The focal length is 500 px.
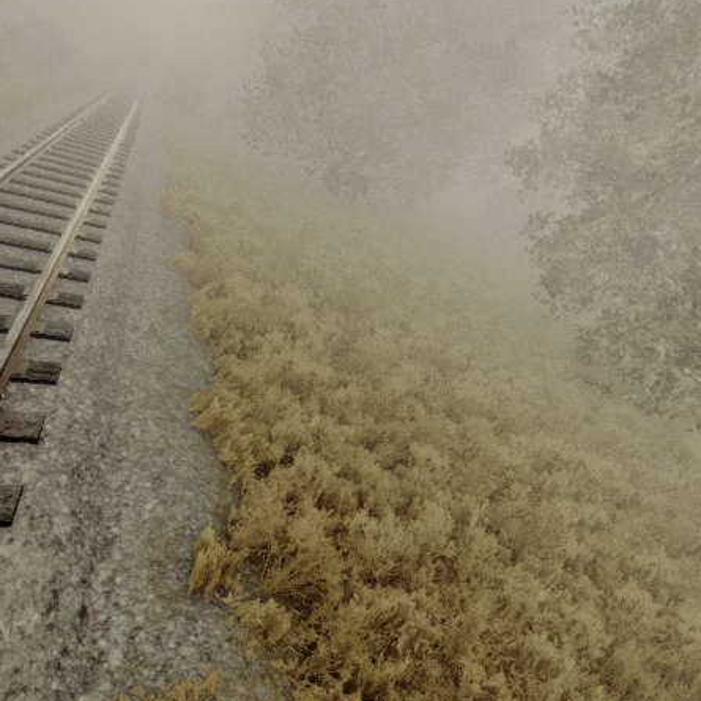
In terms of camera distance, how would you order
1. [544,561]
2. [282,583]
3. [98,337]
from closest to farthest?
[282,583] → [544,561] → [98,337]

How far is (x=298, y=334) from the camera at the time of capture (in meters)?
9.27

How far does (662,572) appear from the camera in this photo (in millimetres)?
5949

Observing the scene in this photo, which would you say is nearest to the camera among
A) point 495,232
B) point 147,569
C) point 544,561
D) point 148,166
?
point 147,569

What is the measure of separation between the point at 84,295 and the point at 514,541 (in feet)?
22.0

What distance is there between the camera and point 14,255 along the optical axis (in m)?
7.78

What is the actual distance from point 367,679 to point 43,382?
4.21 metres

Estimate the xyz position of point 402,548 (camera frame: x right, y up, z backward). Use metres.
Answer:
(0.54, -2.06, -5.00)

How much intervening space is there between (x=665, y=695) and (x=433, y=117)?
22308 mm

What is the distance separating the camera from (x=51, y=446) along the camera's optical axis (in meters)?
4.36

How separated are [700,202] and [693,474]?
7.40 metres

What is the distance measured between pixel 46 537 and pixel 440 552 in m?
3.63

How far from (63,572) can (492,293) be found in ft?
52.3

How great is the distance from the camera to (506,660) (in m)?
4.20

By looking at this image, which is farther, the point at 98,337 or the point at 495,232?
the point at 495,232

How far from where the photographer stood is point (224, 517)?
460 cm

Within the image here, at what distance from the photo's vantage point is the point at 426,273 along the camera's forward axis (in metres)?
16.4

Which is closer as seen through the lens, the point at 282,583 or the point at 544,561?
the point at 282,583

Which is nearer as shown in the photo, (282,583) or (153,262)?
(282,583)

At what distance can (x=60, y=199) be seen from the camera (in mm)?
10882

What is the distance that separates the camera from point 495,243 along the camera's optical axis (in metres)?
29.3

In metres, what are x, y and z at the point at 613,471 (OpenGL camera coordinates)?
(4.11, -1.92, -7.69)

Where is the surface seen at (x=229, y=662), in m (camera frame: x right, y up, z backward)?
(-0.84, -2.18, -3.28)
